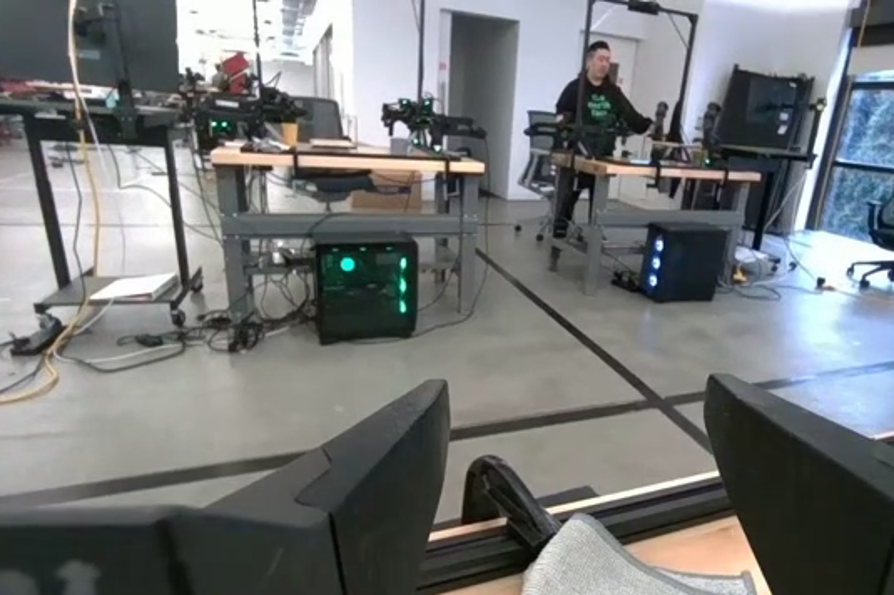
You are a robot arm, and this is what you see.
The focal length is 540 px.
Q1. in gripper frame, up/down to the grey cloth at <584, 569>?
A: 17.4 cm down B: 17.4 cm up
A1. A

Q2. How far in front of the end effector tip, along its axis, is the grey cloth at <584, 569>?
A: 7.4 cm B: 21.2 cm C: 12.5 cm
A2. C

Q3. how far left or right do the fingers have to go to be in line with the grey cloth at <584, 569>
A: 2.1 cm to the right B: 2.1 cm to the left
A3. A

